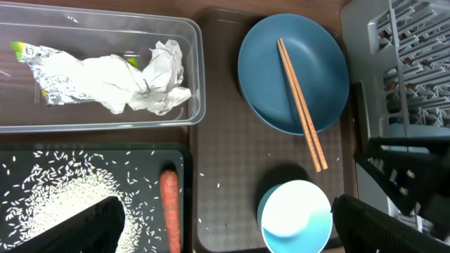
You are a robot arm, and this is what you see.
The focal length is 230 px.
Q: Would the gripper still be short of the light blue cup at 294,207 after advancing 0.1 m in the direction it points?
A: yep
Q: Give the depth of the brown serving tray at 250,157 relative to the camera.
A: 0.386 m
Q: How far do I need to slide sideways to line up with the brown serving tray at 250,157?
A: 0.041 m to the right
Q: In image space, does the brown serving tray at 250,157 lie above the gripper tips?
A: yep
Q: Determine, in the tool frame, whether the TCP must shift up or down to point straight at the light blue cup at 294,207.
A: down
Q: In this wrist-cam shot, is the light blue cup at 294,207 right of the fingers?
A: yep
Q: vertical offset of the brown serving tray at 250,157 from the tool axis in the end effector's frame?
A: 0.144 m down
